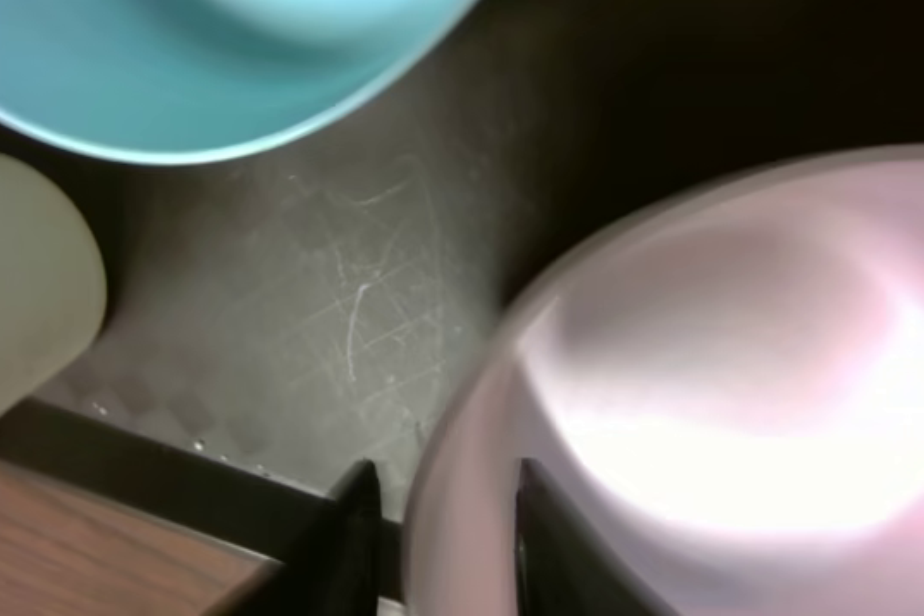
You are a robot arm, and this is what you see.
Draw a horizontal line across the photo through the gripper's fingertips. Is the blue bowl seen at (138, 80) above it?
Yes.
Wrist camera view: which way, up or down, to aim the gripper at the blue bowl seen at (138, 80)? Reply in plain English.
As shown by the wrist cam, the gripper reaches the blue bowl seen at (138, 80) in aim by moving up.
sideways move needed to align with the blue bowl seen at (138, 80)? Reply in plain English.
Centering the tool tip on the blue bowl seen at (138, 80) calls for a sideways translation of 5.3 cm to the left.
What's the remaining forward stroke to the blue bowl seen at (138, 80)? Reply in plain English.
Only counting the approach direction, the blue bowl seen at (138, 80) is forward of the fingertip plane by 3.3 cm.
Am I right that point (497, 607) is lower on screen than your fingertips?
Yes.
